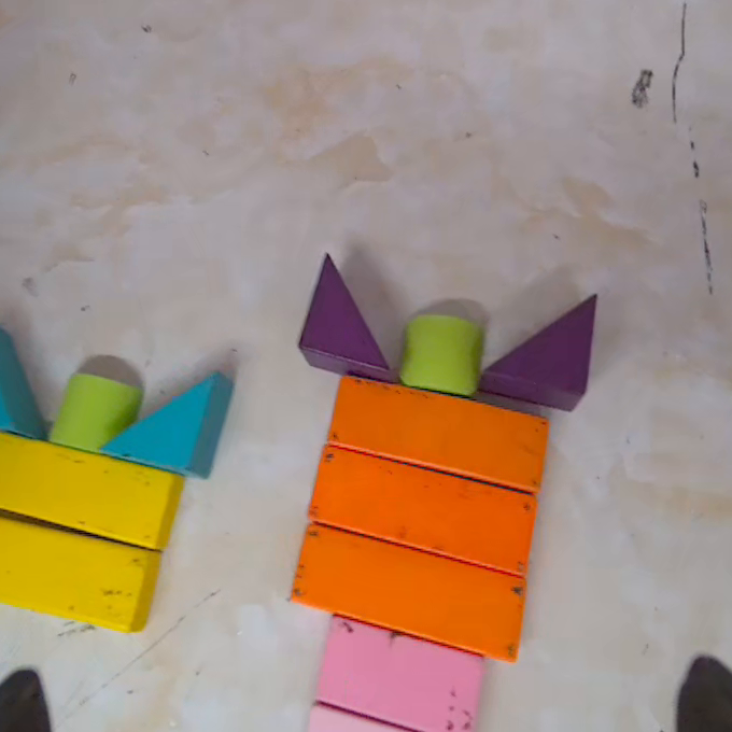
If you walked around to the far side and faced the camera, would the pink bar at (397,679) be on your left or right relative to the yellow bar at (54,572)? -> Left
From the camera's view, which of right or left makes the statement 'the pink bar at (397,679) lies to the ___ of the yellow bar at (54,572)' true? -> Right
